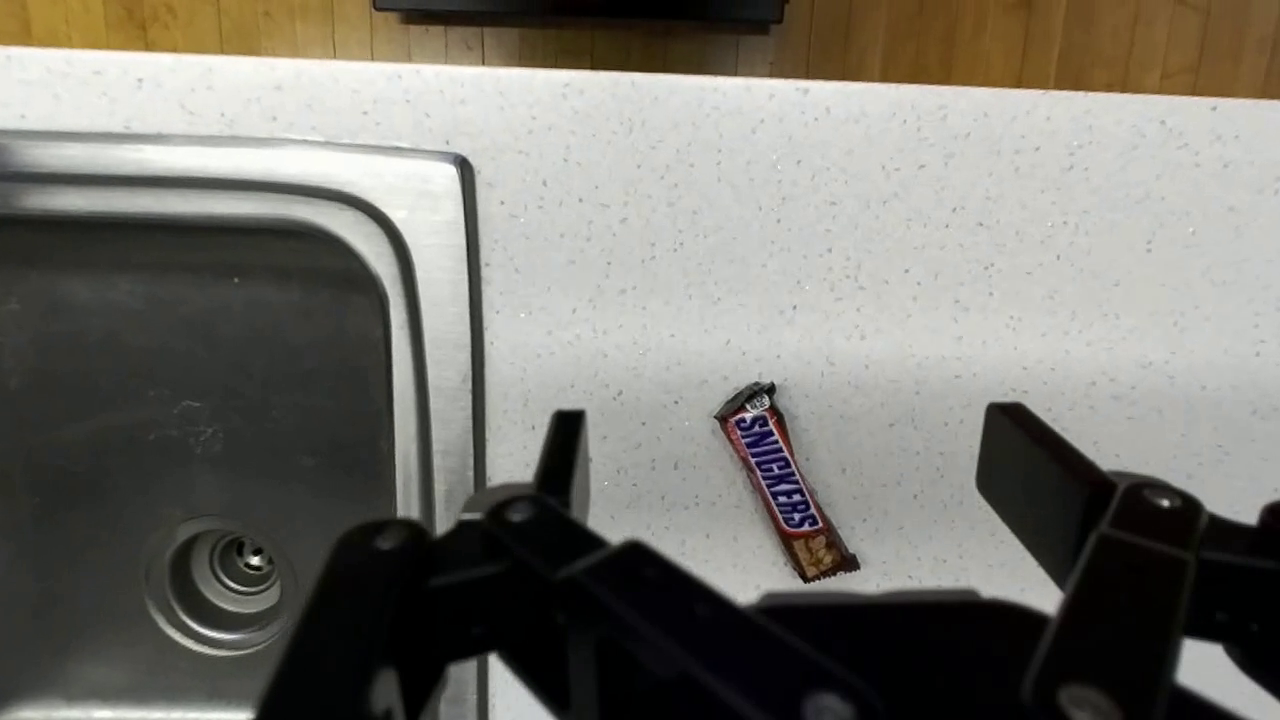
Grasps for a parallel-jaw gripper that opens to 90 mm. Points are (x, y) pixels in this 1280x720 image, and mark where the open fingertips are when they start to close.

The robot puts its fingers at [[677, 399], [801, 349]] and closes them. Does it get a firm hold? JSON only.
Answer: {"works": false, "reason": "slips"}

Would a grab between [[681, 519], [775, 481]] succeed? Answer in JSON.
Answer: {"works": false, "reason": "finger_hits_object"}

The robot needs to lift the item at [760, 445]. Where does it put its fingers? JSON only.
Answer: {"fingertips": [[744, 507], [822, 471]]}

